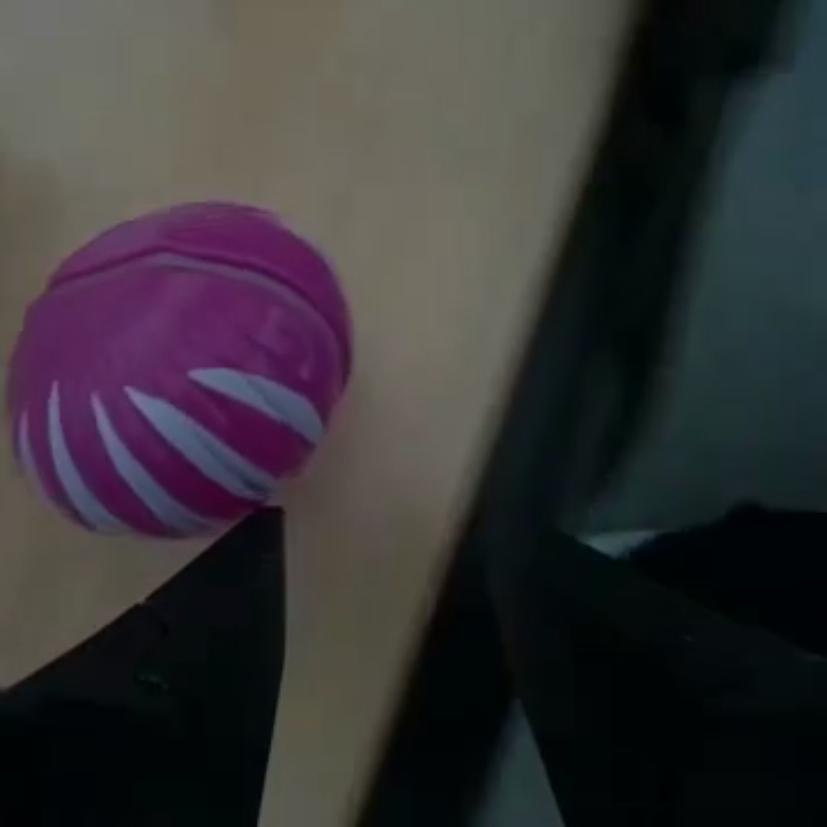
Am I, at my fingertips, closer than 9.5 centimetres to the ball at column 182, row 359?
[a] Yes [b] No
a
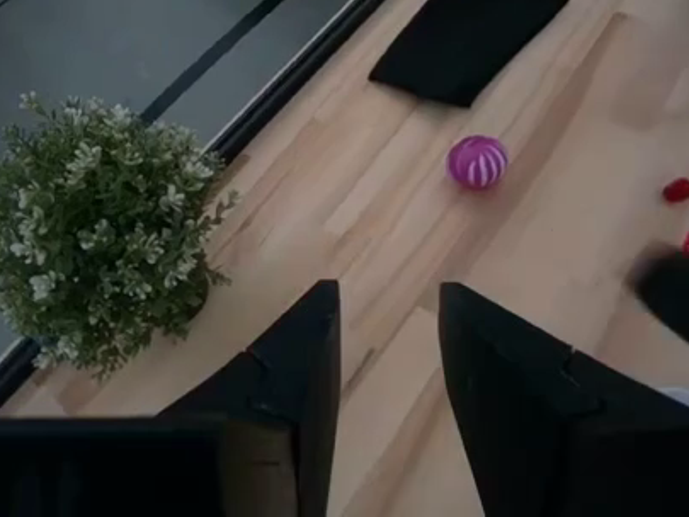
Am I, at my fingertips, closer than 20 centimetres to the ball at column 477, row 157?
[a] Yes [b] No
b
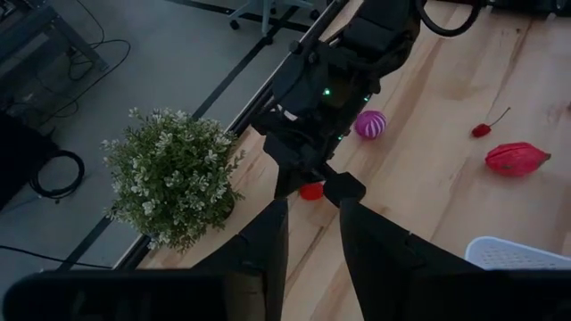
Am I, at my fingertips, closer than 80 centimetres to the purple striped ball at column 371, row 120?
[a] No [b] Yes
b
